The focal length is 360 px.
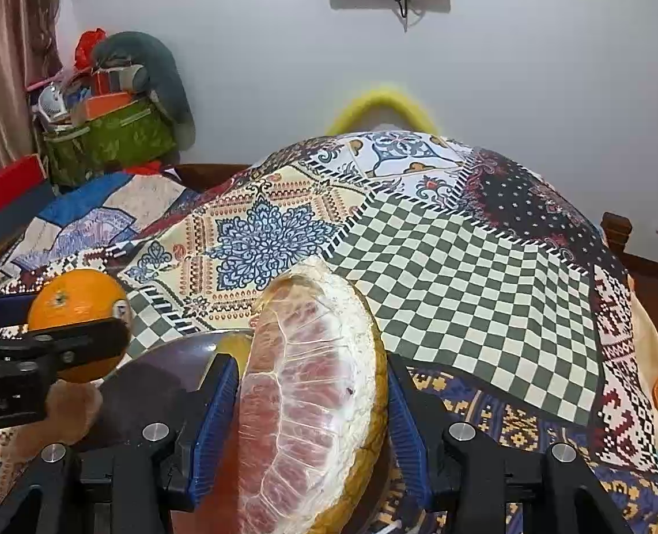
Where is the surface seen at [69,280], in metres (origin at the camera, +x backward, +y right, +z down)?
(-0.143, -0.128, 0.006)

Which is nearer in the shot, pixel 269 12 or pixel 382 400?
pixel 382 400

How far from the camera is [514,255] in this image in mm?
323

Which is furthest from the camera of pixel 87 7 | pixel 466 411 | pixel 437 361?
pixel 87 7

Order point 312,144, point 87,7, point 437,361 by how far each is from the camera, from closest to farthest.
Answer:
point 437,361 < point 312,144 < point 87,7

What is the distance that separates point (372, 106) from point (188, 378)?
46.96 inches

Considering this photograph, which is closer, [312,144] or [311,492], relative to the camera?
[311,492]

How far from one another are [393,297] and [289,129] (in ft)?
4.08

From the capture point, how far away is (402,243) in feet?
1.11

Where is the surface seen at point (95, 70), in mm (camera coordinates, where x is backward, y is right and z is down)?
(-1217, -1070, -942)

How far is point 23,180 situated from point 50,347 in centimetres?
106.4

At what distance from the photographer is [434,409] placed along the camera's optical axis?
85 millimetres

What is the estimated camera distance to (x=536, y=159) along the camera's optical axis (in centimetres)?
109.4

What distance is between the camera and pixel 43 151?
1.26 m

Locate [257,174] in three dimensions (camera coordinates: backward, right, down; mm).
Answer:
(-516, -106, -140)

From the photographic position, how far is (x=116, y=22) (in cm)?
122.8

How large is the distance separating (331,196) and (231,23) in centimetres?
122.0

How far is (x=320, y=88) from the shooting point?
4.009 ft

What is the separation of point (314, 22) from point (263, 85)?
1.107 ft

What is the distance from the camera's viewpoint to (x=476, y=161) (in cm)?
44.0

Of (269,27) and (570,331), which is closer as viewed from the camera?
(570,331)

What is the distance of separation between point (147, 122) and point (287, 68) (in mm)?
666

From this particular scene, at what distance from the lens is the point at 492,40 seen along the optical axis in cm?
90.4
